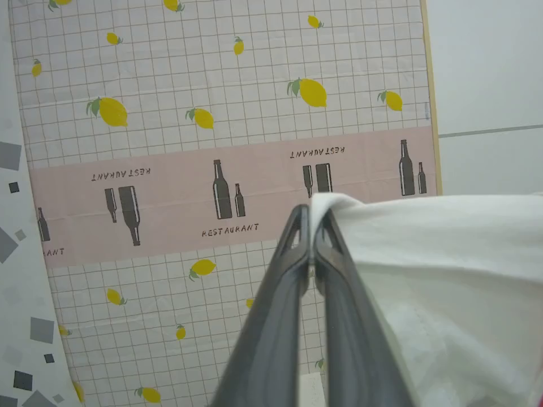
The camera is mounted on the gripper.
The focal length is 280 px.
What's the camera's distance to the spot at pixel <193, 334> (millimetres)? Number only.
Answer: 904
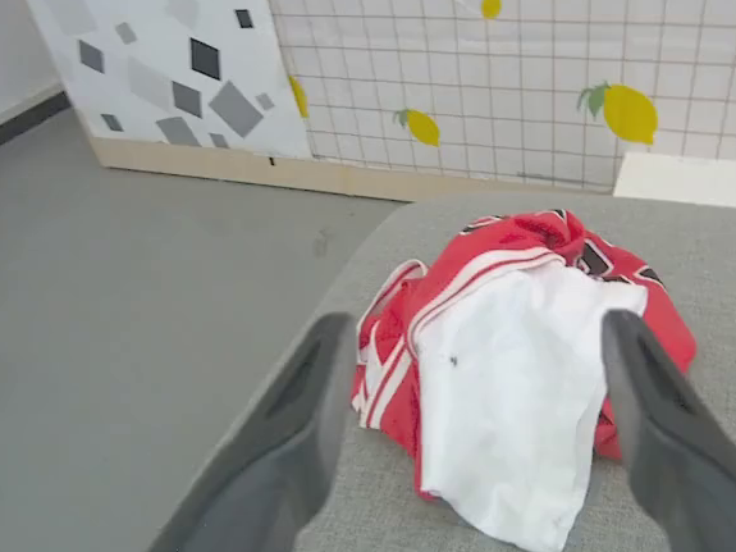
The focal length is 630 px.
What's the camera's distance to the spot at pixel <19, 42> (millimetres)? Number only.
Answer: 1709
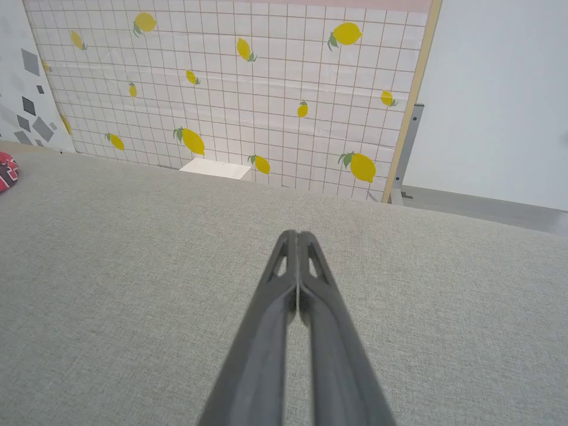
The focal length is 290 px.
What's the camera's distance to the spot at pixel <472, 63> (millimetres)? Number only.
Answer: 829
